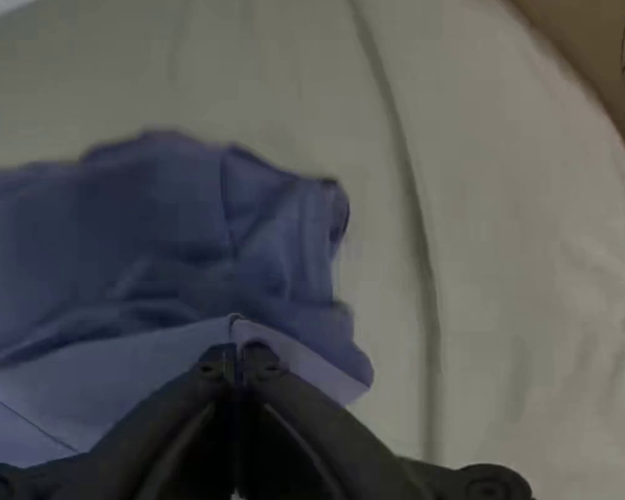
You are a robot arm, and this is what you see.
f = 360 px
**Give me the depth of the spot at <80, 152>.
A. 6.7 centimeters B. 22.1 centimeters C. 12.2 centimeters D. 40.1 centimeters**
B.

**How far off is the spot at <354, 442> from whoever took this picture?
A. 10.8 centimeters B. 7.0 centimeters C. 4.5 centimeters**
B.

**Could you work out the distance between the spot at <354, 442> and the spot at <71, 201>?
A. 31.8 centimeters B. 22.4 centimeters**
B.

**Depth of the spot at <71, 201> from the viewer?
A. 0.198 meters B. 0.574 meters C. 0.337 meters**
A.

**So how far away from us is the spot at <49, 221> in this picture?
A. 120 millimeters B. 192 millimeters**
B.

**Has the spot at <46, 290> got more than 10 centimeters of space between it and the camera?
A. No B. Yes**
B.

